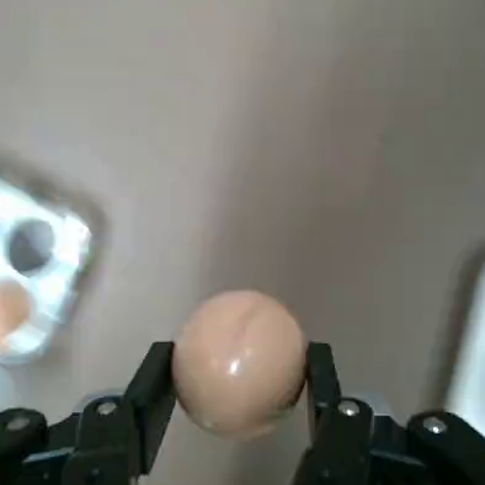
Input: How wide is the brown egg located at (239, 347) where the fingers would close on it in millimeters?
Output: 38 mm
